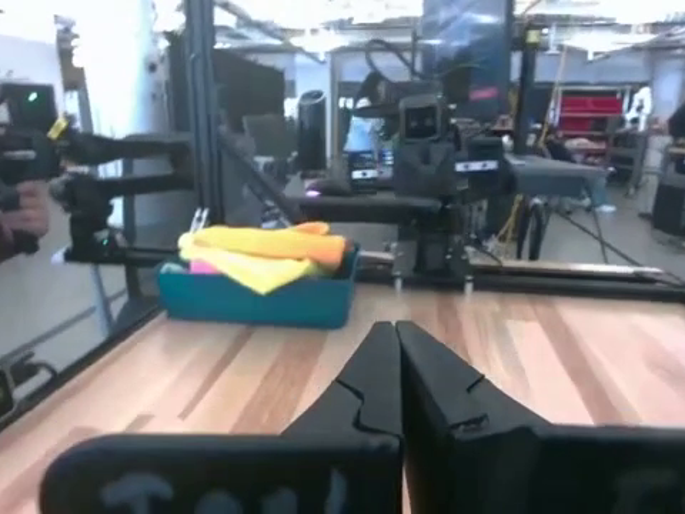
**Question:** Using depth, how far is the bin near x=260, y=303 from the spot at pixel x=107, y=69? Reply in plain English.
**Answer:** Between the bin near x=260, y=303 and the spot at pixel x=107, y=69, the distance is 144.3 inches.

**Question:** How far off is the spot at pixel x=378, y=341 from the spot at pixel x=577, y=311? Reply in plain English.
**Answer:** A straight line from the spot at pixel x=577, y=311 to the spot at pixel x=378, y=341 would be 24.9 inches long.

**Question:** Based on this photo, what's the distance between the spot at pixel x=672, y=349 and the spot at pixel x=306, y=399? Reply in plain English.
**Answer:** The Euclidean distance from the spot at pixel x=672, y=349 to the spot at pixel x=306, y=399 measures 17.0 inches.

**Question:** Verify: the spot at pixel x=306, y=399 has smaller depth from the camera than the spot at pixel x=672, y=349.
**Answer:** yes

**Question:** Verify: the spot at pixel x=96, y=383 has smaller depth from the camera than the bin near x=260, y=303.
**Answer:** yes

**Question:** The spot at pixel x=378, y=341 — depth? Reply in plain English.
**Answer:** From the lens, the spot at pixel x=378, y=341 is about 3.6 inches away.

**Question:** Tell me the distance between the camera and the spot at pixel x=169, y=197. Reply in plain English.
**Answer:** The spot at pixel x=169, y=197 has a depth from the camera of 35.9 inches.

